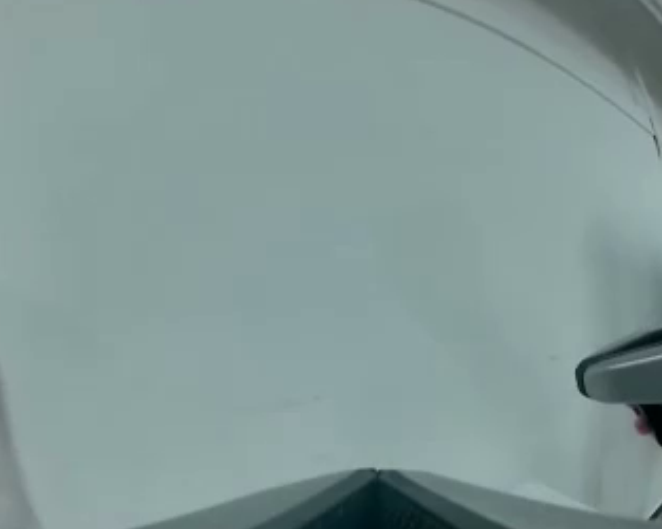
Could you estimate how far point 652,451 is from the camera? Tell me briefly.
Close to 84.9 cm.
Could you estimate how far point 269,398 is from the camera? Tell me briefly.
Close to 53.9 cm.
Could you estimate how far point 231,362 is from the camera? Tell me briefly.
Close to 53.5 cm.
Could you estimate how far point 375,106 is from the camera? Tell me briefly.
Close to 70.6 cm.
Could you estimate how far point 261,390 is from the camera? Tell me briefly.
Close to 53.9 cm.
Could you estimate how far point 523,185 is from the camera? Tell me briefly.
Close to 80.3 cm.
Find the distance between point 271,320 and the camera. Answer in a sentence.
I'd say 56.7 cm.
